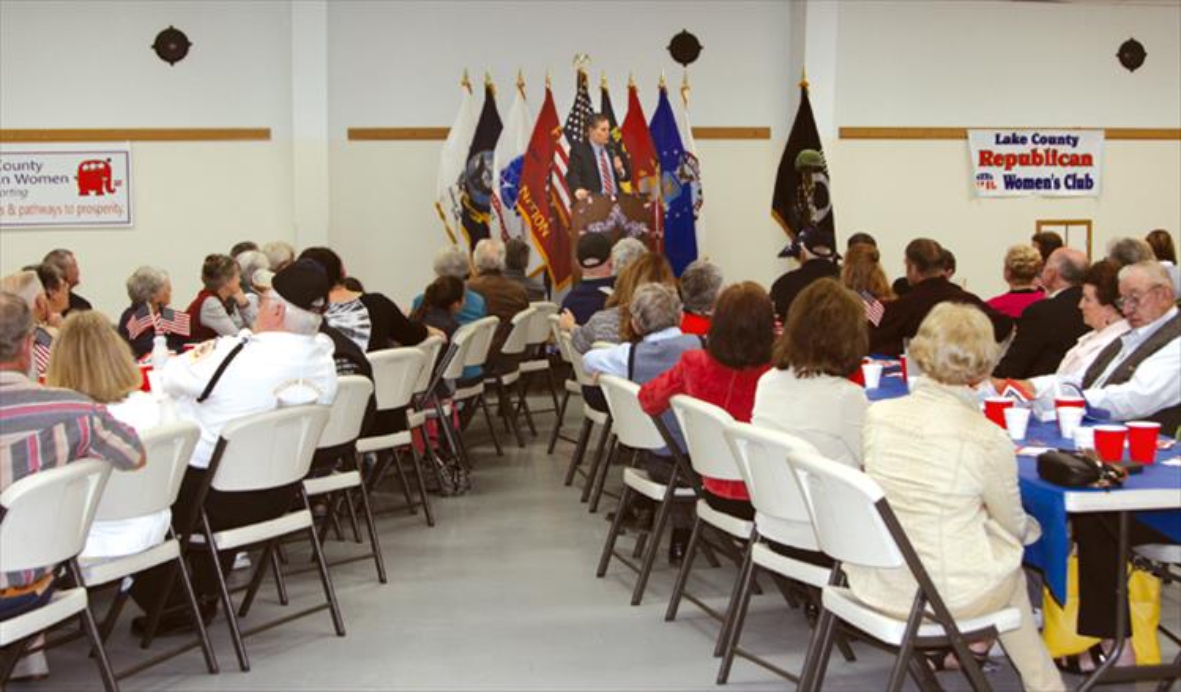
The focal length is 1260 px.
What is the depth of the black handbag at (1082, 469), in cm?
298.0
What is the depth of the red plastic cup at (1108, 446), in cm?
319.8
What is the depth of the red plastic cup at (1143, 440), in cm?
318.6
